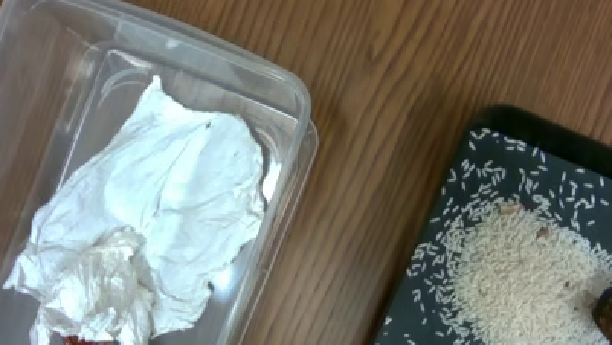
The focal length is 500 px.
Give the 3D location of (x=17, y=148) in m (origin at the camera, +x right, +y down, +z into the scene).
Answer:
(-0.204, -0.017, 0.347)

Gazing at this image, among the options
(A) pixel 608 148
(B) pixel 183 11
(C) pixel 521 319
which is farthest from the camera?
(B) pixel 183 11

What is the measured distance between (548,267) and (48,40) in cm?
37.6

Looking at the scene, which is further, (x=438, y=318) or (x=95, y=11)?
(x=438, y=318)

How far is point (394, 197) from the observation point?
0.36 m

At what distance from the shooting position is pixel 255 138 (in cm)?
36.2

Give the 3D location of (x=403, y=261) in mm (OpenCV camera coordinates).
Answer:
(72, 66, 362)

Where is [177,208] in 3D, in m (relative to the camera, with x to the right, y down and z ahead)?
(-0.094, 0.027, 0.362)

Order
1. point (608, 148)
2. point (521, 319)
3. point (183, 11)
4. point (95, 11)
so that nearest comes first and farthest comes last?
point (95, 11)
point (608, 148)
point (521, 319)
point (183, 11)

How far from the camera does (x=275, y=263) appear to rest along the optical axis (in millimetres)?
369

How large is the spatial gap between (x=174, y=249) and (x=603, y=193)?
0.31 metres

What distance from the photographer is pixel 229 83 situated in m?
0.36

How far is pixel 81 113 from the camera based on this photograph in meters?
0.38

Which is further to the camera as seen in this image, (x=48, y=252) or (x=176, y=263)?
(x=176, y=263)

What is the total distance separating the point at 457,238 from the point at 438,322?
6.2cm

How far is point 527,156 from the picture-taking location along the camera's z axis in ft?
1.15

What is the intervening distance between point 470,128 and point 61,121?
30.4 centimetres

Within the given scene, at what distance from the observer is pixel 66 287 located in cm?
31.3

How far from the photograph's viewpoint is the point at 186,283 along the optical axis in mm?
359

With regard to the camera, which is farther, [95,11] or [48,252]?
[48,252]

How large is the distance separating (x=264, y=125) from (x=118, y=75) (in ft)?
0.39

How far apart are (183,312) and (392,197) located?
0.575 feet

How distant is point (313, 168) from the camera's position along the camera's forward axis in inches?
14.53
